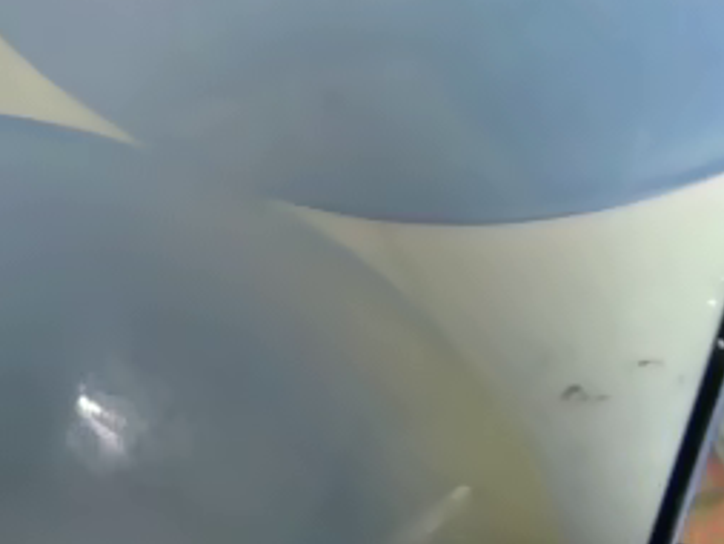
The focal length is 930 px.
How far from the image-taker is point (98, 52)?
64 millimetres

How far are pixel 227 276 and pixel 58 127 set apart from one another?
1.7 centimetres

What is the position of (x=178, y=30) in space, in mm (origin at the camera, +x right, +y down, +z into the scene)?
(-13, -17, 64)

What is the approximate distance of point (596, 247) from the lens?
0.073 meters

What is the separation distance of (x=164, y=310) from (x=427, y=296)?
2.1 cm

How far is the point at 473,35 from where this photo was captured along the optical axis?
0.067 meters

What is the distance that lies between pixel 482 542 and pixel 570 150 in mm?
37

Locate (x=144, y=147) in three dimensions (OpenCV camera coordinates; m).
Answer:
(-0.016, -0.009, 0.066)

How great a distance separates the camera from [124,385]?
7.4 cm

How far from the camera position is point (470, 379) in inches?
3.04

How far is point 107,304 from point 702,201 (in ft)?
0.149

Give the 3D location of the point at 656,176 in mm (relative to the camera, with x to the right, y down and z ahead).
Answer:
(21, -7, 71)

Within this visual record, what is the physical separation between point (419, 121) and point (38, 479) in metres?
0.044

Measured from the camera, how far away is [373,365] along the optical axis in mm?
76

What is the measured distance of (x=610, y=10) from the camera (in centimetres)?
6.7

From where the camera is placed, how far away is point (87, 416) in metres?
0.075

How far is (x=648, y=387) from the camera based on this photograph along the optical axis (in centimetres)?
7.8

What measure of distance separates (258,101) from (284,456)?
0.031 m
